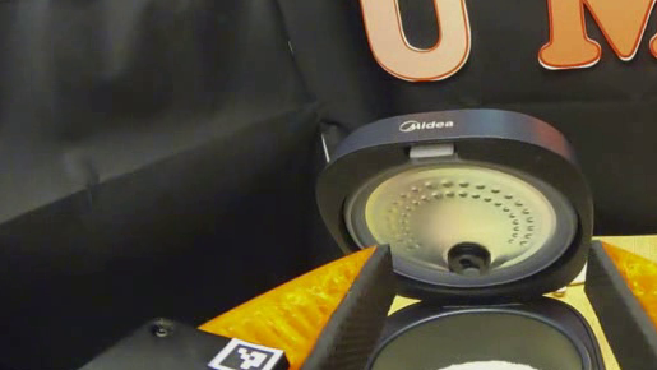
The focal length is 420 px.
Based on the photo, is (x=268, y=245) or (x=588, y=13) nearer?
(x=588, y=13)

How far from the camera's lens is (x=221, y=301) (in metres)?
0.94

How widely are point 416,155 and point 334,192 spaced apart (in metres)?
0.09

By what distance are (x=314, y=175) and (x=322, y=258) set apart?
28.8 cm

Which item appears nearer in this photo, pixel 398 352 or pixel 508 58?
pixel 398 352

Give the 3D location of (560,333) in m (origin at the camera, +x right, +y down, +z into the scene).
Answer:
(0.202, 0.180, 0.332)

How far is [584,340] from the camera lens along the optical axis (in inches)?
12.23

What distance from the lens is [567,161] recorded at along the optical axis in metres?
0.23

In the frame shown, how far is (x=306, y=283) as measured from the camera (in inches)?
5.34

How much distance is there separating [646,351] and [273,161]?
1.02m

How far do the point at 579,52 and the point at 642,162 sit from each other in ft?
0.90

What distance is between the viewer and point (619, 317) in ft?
0.32

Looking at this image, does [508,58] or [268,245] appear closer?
[508,58]

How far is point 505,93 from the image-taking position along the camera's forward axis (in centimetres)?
74.5

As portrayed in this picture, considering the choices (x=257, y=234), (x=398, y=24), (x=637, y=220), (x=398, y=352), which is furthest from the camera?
(x=257, y=234)

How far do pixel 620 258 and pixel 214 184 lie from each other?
887 millimetres

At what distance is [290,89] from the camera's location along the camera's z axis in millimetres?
1122

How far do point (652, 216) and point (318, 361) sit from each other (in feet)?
2.69

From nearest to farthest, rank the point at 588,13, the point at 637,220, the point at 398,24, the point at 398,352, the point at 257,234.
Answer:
1. the point at 398,352
2. the point at 588,13
3. the point at 637,220
4. the point at 398,24
5. the point at 257,234

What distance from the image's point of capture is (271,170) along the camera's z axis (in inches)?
41.91

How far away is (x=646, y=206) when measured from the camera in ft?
2.05

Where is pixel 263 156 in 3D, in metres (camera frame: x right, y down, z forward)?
(-0.168, -0.075, 1.044)

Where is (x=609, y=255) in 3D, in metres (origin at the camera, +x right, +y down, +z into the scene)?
(0.094, 0.035, 0.119)
